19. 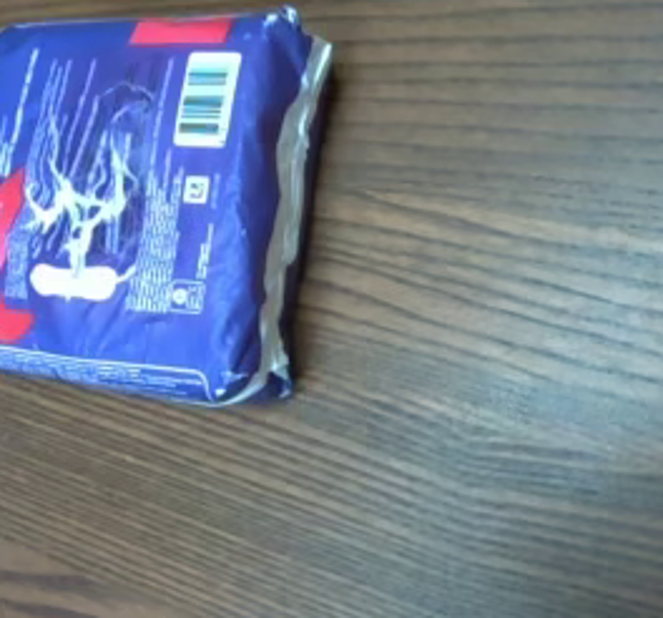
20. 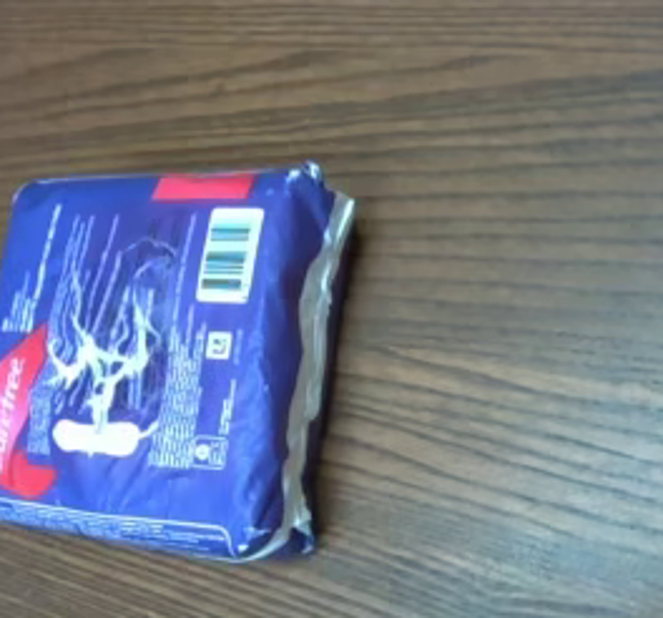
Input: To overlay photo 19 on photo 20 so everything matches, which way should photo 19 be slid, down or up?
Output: down
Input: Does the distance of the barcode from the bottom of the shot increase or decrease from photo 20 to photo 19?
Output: increase
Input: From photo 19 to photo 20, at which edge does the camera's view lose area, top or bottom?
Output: bottom
